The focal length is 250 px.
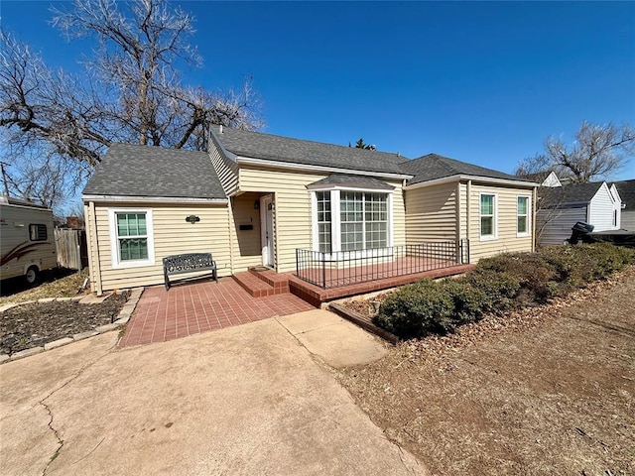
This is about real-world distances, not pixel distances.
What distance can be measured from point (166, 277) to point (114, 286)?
150cm

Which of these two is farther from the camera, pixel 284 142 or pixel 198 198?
pixel 284 142

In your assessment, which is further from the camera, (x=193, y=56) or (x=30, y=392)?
(x=193, y=56)

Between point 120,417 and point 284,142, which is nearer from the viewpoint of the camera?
point 120,417

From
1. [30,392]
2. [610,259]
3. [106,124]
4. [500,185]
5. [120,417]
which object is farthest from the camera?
[106,124]

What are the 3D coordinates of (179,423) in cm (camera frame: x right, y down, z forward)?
(-132, 178, 244)

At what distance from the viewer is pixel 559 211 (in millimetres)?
18922

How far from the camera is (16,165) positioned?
14023 millimetres

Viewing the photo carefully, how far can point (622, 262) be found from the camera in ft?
27.9

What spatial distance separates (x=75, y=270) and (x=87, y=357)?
37.1ft

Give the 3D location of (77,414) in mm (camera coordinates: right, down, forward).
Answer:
(-2465, 1812, 2623)

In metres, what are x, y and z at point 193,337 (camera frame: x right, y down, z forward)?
(-2.10, 1.69, 4.33)

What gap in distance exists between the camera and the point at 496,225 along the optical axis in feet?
31.1

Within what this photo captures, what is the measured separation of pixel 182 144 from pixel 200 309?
51.1 ft

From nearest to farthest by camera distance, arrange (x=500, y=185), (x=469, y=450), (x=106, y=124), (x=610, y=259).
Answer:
(x=469, y=450) < (x=610, y=259) < (x=500, y=185) < (x=106, y=124)

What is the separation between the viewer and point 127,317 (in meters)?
5.21

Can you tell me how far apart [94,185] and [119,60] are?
41.6ft

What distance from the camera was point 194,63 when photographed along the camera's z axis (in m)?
15.8

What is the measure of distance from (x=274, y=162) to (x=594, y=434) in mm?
7283

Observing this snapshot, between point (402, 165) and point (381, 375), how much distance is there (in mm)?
10591

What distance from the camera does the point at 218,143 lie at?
859 centimetres

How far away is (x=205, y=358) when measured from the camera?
144 inches

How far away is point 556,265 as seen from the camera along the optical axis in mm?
6363
